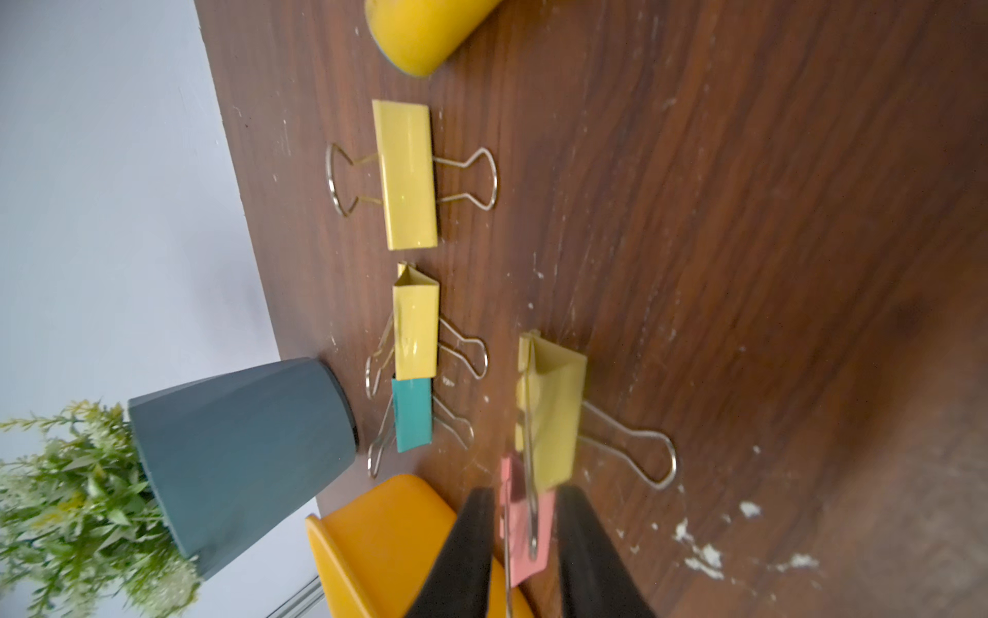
How far is the yellow clip located at (550, 365) from the end of the gripper fingers (m)? No need to be exact. Return JSON.

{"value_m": 0.04}

